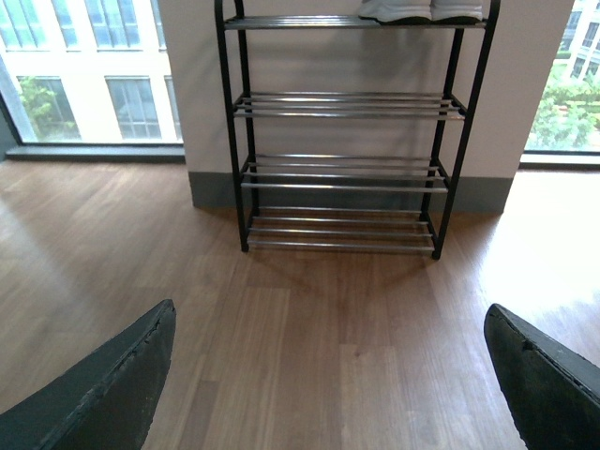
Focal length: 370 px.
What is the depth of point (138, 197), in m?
1.291
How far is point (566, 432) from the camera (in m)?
0.072
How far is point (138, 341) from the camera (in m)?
0.079
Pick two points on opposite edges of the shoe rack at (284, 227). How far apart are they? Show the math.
Actual size ≈ 53.8 cm
Edges: (228, 129), (471, 129)
Size in pixels = 471 - 228 = 243 px
